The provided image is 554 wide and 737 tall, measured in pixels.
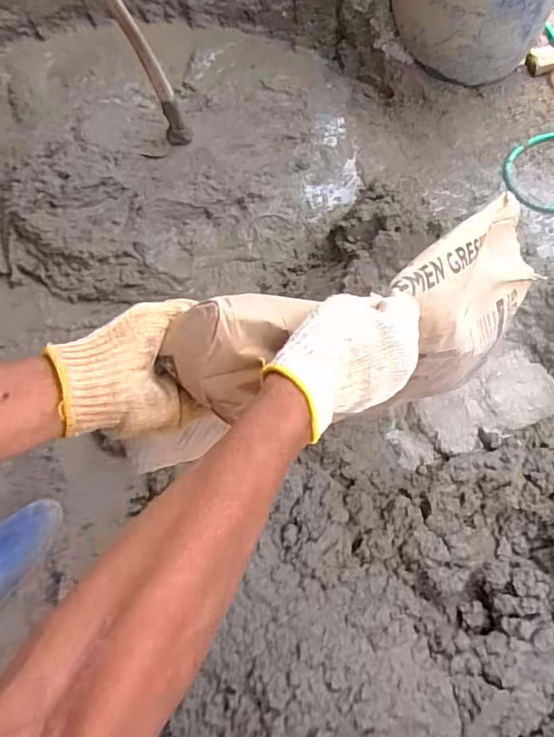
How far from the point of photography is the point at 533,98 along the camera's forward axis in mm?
1525

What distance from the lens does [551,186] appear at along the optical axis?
143.8cm

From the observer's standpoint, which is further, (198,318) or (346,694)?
(346,694)

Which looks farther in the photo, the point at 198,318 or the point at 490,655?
the point at 490,655

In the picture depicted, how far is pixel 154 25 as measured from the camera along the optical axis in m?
1.887

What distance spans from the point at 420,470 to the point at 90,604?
93.5 cm

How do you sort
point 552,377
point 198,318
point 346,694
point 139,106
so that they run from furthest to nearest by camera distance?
point 139,106 → point 552,377 → point 346,694 → point 198,318

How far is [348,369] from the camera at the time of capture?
0.381 meters

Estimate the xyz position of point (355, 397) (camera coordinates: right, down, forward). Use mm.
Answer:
(59, 18, 401)

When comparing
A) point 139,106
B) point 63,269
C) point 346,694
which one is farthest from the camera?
point 139,106

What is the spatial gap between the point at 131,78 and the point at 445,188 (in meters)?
1.036

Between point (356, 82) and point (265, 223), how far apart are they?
609 millimetres

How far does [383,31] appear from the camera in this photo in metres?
1.536

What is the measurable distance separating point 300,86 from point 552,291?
103.9 centimetres

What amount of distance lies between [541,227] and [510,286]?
31.35 inches

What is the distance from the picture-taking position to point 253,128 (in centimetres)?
159.2

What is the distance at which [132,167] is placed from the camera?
1.604 metres

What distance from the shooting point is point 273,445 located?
35.1cm

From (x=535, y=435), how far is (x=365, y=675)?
55.2cm

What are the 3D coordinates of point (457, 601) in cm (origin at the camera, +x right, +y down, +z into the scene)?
(33.8, 41.2, 104.8)

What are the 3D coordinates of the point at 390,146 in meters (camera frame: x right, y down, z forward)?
(0.342, -0.678, 1.549)

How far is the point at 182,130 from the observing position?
1602 mm

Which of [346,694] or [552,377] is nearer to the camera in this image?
[346,694]
